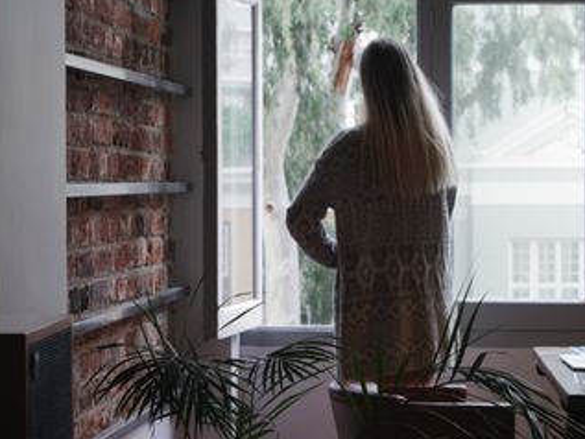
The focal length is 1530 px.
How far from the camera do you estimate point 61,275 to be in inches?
147

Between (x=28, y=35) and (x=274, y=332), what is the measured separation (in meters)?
2.87

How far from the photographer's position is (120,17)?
4943 millimetres

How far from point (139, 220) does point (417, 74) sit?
1.13 m

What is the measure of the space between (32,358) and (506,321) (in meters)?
3.62

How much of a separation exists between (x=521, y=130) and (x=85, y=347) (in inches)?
90.1

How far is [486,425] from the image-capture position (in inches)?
148

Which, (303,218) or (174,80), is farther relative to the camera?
(174,80)

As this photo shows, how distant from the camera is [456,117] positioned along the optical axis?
6030 millimetres

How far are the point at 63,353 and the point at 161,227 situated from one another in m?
2.69

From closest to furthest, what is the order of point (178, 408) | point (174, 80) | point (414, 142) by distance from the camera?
point (178, 408) < point (414, 142) < point (174, 80)

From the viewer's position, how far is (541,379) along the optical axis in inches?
234

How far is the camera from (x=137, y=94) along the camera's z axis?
517 cm

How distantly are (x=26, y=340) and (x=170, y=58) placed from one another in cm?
323

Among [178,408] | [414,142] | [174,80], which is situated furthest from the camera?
[174,80]

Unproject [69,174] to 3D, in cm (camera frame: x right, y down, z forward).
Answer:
(-63, -13, 433)

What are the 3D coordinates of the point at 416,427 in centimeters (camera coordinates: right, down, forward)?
(30, 50, 364)

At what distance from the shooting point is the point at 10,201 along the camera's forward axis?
131 inches

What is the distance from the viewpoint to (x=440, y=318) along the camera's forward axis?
4.64 metres

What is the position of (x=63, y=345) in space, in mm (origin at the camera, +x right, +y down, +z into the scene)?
(-432, 239, 2887)

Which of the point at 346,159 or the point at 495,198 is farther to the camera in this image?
the point at 495,198

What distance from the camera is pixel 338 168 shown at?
183 inches
